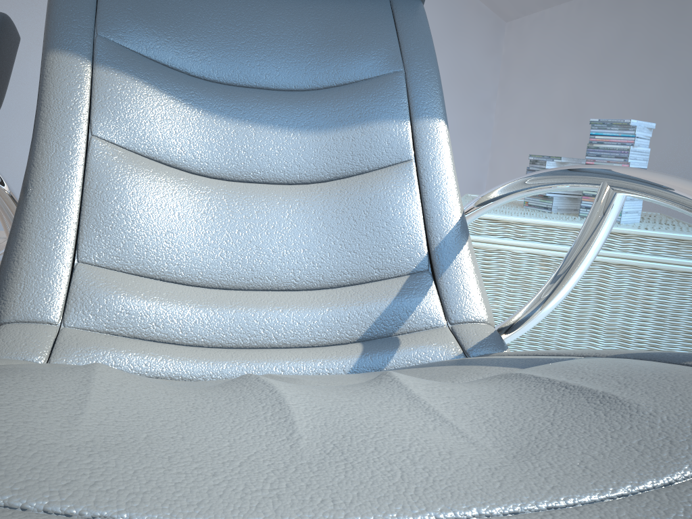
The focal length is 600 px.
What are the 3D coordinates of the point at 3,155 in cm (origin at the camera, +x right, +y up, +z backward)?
(-186, 57, -326)

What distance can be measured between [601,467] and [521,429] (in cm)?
6

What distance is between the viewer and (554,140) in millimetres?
3280

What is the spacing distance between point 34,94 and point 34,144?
110 inches

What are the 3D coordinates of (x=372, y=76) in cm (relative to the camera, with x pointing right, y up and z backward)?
(5, 34, -110)

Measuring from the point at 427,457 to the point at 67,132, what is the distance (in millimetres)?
766

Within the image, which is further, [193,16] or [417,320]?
[193,16]

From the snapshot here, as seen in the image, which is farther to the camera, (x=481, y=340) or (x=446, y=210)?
(x=446, y=210)

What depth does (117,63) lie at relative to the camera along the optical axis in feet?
3.14

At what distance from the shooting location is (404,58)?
1.13 metres

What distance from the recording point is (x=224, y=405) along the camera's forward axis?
1.26ft

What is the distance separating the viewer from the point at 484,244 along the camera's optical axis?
1.68 meters

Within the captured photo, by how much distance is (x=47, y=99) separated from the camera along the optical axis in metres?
0.88

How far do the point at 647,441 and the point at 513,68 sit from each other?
12.2 ft

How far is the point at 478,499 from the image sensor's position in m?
0.28

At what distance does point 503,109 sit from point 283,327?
333 centimetres

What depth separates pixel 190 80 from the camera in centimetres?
102

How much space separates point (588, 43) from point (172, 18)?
2.57m

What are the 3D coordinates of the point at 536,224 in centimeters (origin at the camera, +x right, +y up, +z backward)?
(52, 10, -164)

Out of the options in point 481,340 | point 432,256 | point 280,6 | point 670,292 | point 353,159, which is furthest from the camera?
point 670,292

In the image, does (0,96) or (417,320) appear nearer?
(417,320)

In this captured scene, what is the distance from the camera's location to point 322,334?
867 millimetres

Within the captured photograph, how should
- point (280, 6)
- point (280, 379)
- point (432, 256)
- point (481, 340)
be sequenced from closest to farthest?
point (280, 379)
point (481, 340)
point (432, 256)
point (280, 6)
